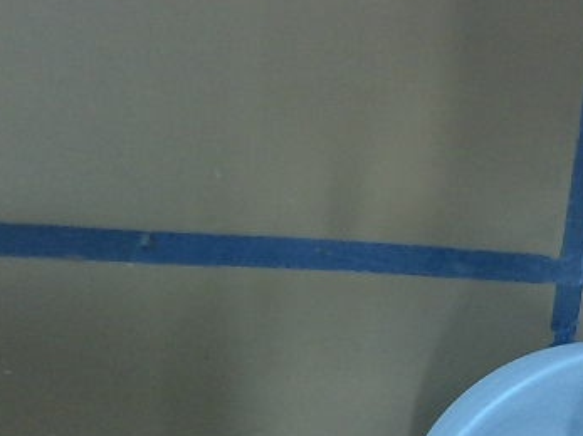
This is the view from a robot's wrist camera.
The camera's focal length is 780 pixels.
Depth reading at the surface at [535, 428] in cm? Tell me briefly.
28.2 cm from the camera.
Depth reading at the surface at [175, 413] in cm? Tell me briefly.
29.1 cm from the camera.
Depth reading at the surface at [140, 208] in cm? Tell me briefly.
28.2 cm from the camera.
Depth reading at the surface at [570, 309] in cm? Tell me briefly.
30.0 cm from the camera.
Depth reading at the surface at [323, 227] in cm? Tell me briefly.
28.7 cm from the camera.
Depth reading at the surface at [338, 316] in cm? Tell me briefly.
29.1 cm from the camera.
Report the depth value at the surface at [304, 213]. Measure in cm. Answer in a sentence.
The surface at [304, 213] sits about 28.7 cm away.
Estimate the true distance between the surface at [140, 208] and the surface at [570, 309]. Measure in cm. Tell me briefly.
About 16.9 cm apart.
